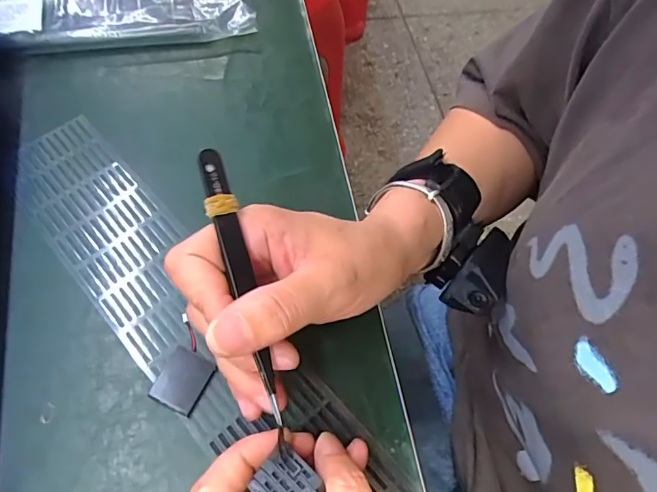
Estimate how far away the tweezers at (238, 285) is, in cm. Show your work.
Edge pixels: (199, 152), (289, 448)
Real size across the view: about 13.1 cm
Size in the image = sqrt((289 - 199)^2 + (448 - 152)^2) = 309 px
Focal length: about 500 px
Distance from the camera = focal length * real size / size in the image = 500 * 13.1 / 309 = 21.2 cm
